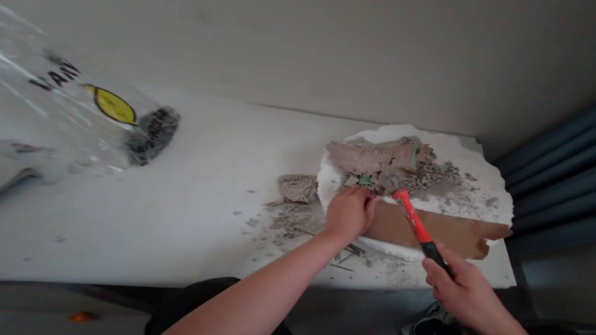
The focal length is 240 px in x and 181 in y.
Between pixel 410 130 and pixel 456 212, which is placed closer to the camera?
pixel 456 212

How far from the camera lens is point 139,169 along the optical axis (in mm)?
655

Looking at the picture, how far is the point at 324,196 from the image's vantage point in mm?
453

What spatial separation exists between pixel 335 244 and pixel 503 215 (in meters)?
0.38

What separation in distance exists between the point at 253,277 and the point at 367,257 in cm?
26.3

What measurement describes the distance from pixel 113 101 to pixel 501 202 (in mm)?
810

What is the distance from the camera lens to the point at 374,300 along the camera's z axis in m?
0.68

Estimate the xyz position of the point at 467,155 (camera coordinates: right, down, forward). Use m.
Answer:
(0.405, -0.053, 0.517)

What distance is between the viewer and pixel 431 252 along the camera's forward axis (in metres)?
0.25

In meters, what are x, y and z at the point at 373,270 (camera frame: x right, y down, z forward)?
(0.145, 0.276, 0.428)

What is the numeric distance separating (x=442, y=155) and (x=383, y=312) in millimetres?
704

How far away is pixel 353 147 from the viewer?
524mm

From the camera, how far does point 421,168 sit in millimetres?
477

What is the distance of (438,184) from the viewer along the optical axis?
1.489 ft

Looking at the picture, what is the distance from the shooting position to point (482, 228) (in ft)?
1.10

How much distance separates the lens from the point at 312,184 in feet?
1.84

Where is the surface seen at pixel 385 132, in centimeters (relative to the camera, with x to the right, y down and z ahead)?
(20.7, -11.4, 57.1)

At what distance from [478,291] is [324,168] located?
0.38 m

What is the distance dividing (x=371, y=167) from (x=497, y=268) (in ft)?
1.42
